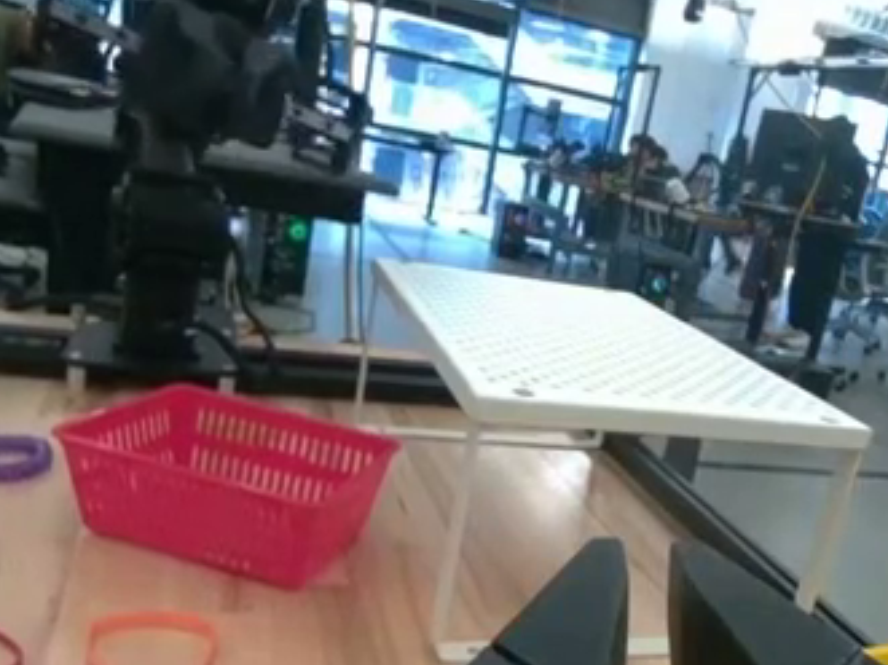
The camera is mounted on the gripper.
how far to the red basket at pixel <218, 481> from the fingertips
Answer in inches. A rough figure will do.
15 inches
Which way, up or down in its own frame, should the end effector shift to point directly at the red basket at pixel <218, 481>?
down
